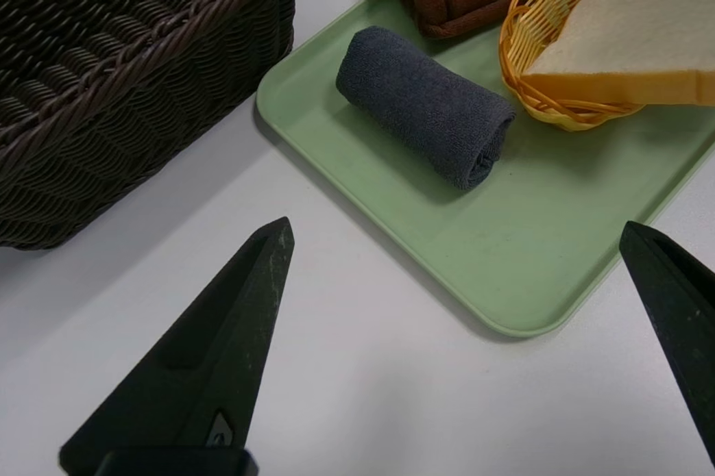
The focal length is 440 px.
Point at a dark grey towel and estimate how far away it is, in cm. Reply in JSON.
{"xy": [437, 110], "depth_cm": 25.8}
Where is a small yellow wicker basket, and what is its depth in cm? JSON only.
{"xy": [535, 21], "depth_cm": 27.7}
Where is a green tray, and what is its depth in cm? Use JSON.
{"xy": [513, 240], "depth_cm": 27.7}
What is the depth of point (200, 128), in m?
0.314
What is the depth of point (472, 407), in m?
0.246
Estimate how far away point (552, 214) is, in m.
0.281
